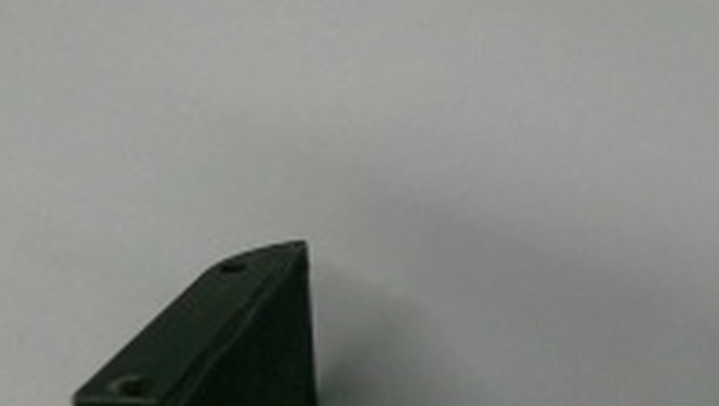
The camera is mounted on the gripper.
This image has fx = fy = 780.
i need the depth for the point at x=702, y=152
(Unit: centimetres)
11.8 centimetres.

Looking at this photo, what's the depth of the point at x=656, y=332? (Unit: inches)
4.1 inches.

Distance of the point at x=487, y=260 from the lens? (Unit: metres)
0.115 metres.

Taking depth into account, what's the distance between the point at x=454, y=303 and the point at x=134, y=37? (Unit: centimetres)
7.8 centimetres.

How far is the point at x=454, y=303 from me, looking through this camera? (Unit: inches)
4.4 inches.

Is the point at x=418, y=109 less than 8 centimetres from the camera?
No.

